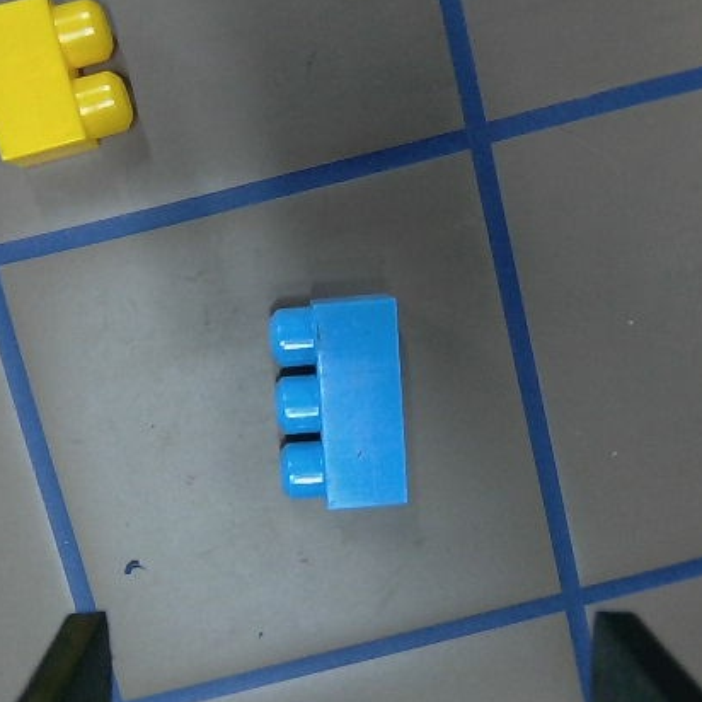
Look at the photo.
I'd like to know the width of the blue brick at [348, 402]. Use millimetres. 57 mm.
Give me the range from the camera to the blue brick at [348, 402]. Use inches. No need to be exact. 14 in.
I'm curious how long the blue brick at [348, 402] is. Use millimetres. 95 mm.
